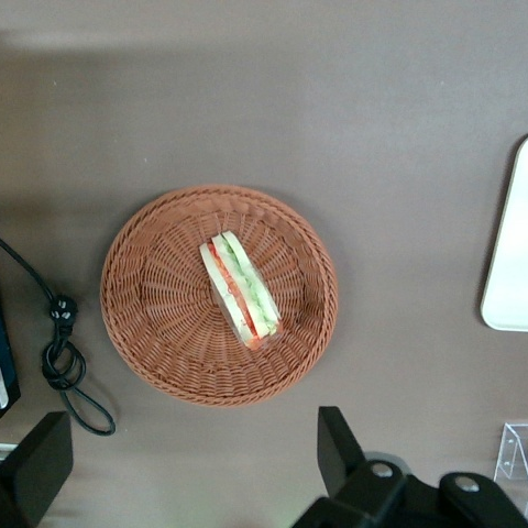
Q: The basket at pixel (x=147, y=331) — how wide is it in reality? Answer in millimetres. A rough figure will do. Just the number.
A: 291
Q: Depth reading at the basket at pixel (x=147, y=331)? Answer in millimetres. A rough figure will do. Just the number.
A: 575
